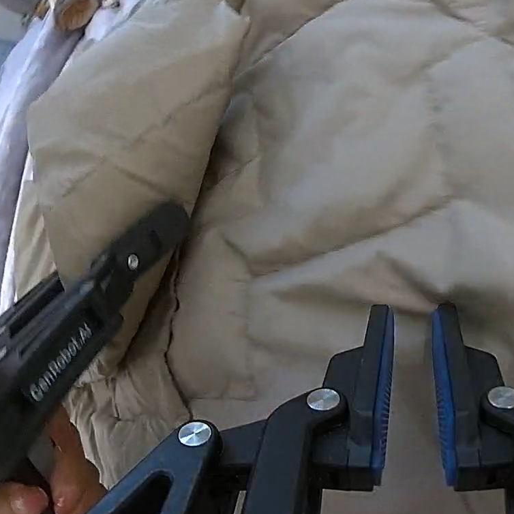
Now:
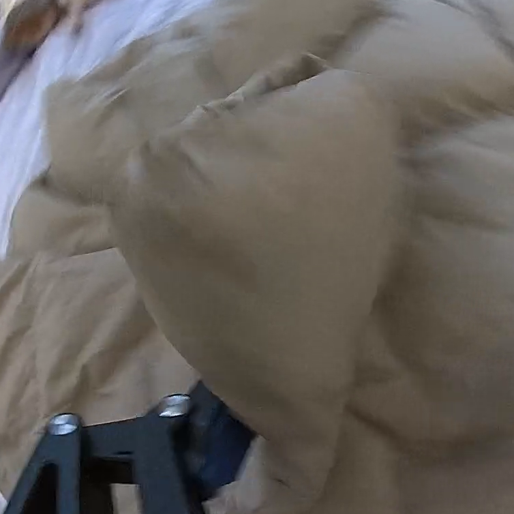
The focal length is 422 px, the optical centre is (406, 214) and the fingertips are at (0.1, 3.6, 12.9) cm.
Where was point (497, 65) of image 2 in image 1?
out of view
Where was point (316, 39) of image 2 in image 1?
out of view
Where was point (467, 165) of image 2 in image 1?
[315, 35]
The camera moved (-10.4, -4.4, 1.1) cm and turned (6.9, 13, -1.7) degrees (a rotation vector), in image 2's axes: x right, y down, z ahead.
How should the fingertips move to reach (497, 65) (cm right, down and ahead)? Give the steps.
Same point in image 1: out of view, so can't triangulate
Estimated depth ~ 17.7 cm
Right of the camera ~ 4.1 cm
Down from the camera ~ -6.7 cm
From the fingertips = (right, down, depth) - fingertips = (4.1, -6.7, 17.7) - (0.1, 3.6, 12.9) = (4.0, -10.3, 4.8) cm
Between the fingers? no
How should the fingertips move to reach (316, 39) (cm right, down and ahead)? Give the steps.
Same point in image 1: out of view, so can't triangulate
Estimated depth ~ 19.2 cm
Right of the camera ~ -4.4 cm
Down from the camera ~ -8.6 cm
From the fingertips = (right, down, depth) - fingertips = (-4.4, -8.6, 19.2) - (0.1, 3.6, 12.9) = (-4.5, -12.2, 6.3) cm
Between the fingers? no
